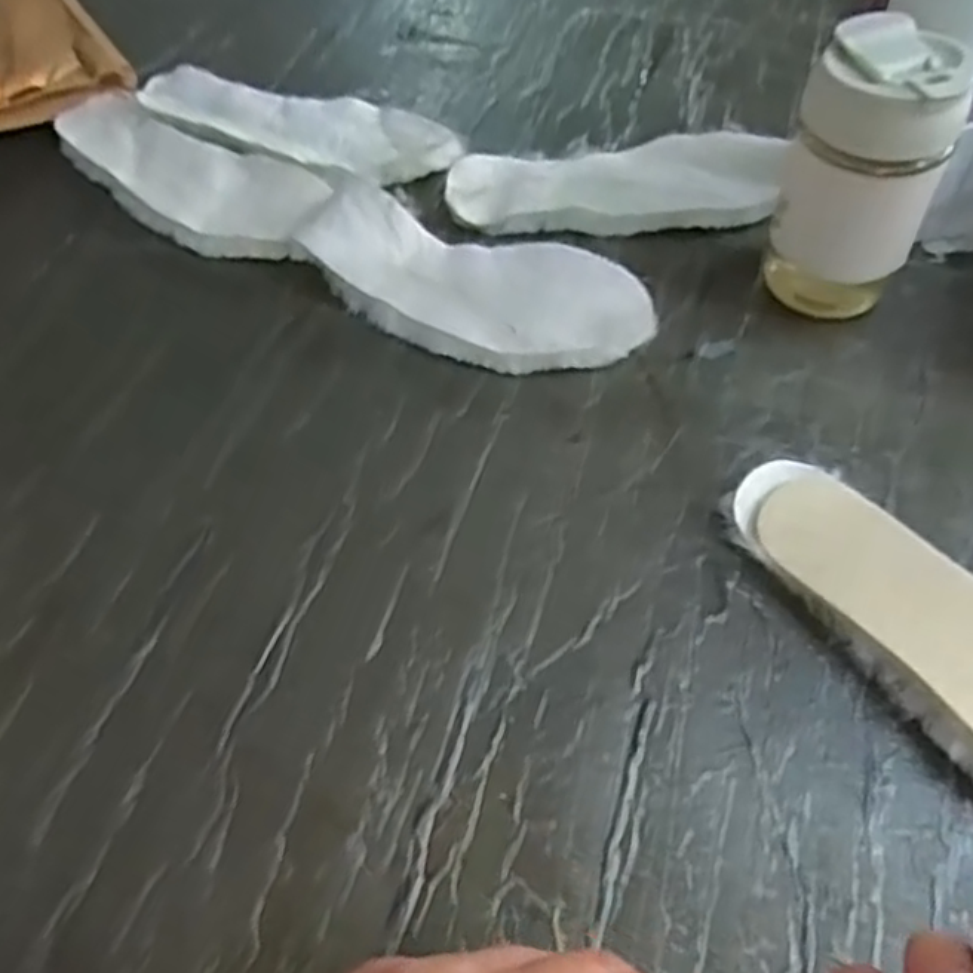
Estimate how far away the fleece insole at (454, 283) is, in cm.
57.5
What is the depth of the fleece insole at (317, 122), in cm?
69.1
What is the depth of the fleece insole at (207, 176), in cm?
65.8
